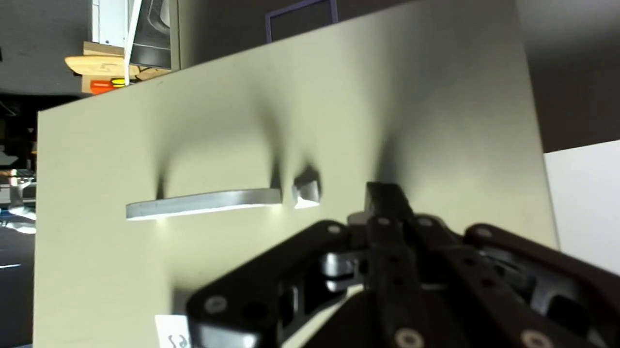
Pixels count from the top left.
I'd like the distance from the camera to pixel (570, 166). I need it in cm.

68.5

How much extra distance from the camera does pixel (492, 218) have compared with pixel (574, 272), in cm?

7.3

Who's closer to the camera, pixel (111, 56) or pixel (402, 234)?

pixel (402, 234)

